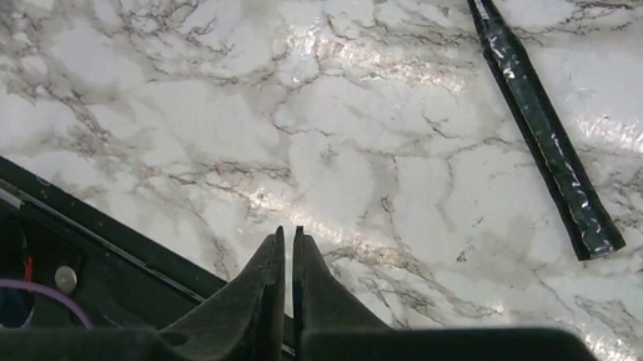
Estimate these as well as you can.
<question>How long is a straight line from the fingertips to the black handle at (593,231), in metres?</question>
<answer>0.248m</answer>
